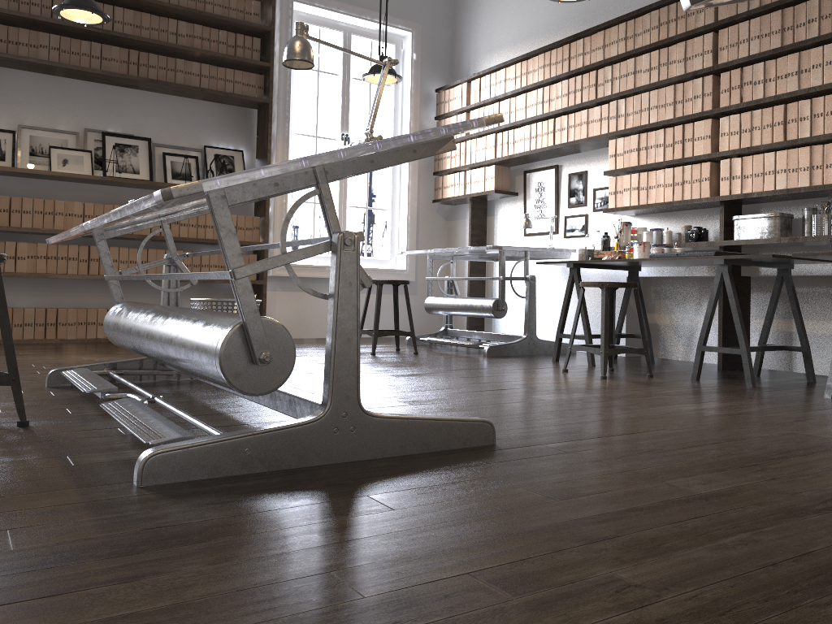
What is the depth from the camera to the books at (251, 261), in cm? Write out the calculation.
Opposite edges: (253, 253), (253, 281)
Real size parallel to the image plane ≈ 23.6 cm
Size in pixels = 281 − 253 = 28 px
Focal length ≈ 720 px
Depth = focal length × real size / size in pixels = 720 × 23.6 / 28 = 606.9 cm
